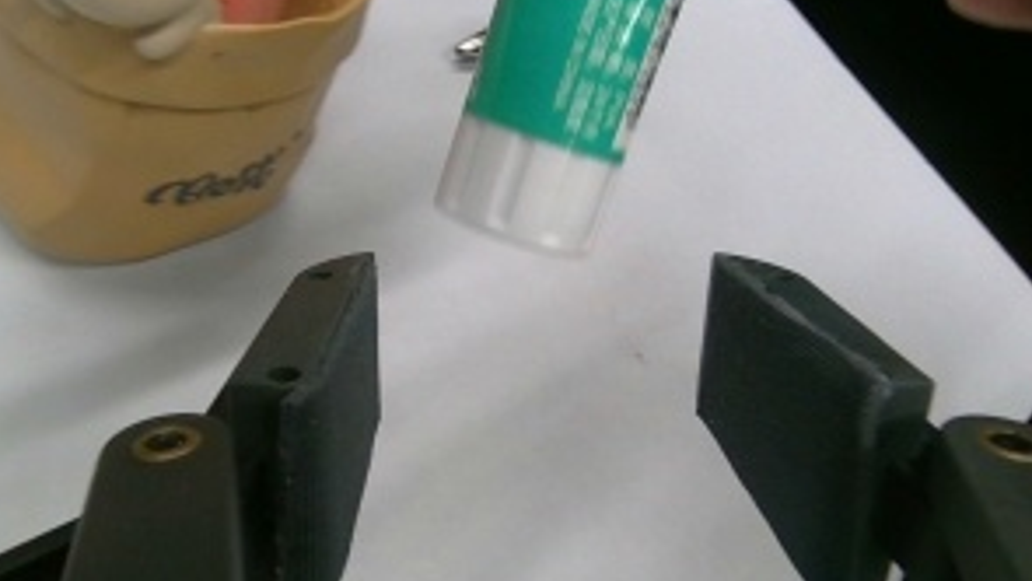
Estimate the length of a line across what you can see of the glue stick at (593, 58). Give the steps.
Actual size ≈ 2.3 cm
Endpoints: (489, 24), (652, 78)
Size in the image = sqrt((652 - 489)^2 + (78 - 24)^2) = 172 px
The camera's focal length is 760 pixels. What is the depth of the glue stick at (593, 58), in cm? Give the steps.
Depth = focal length * actual size / size in the image = 760 * 2.3 / 172 = 10.2 cm
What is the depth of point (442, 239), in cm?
24.0
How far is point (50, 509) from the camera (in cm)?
15.7
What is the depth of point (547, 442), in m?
0.22
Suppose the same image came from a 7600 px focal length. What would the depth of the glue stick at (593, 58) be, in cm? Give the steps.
Depth = focal length * actual size / size in the image = 7600 * 2.3 / 172 = 101.6 cm
